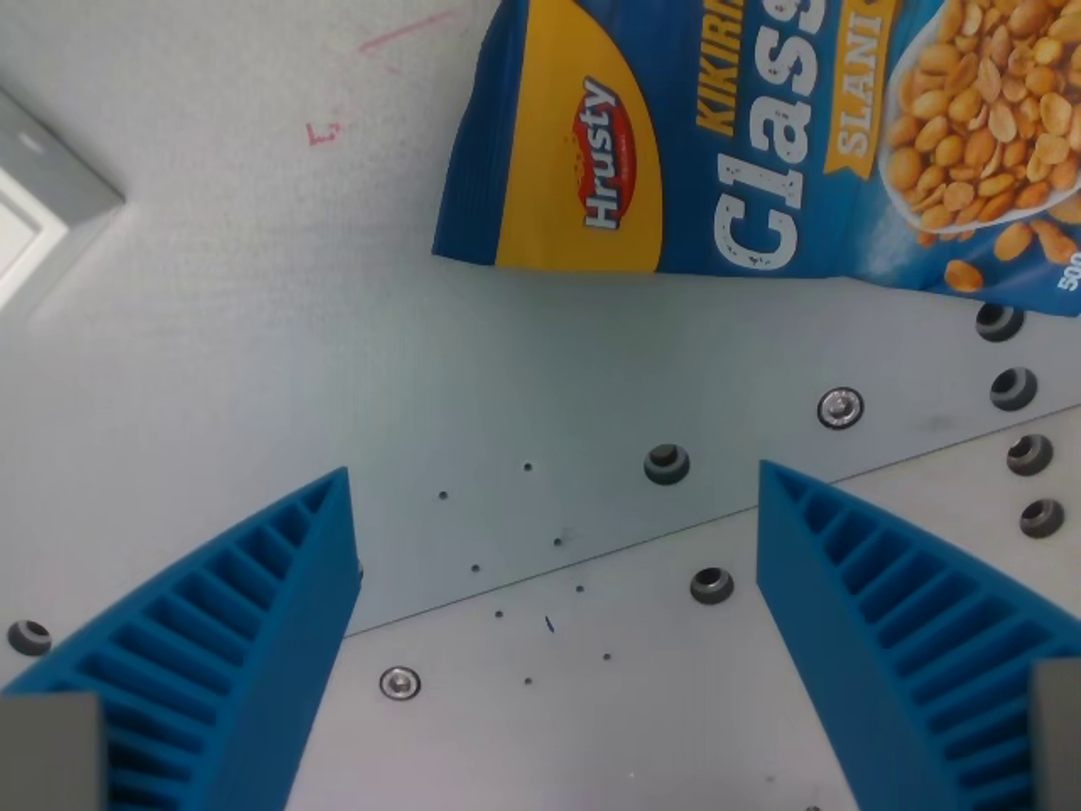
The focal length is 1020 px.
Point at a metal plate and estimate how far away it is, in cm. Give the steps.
Location: (260, 330)
Endpoints: (32, 316), (973, 316)
Span in the image = 973 - 32 = 941 px
Actual span ≈ 29.0 cm
Distance = focal length · actual span / span in the image = 1020 · 29.0 / 941 = 31.4 cm
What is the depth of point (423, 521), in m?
0.348
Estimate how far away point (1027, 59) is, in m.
0.279
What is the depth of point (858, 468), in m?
0.344
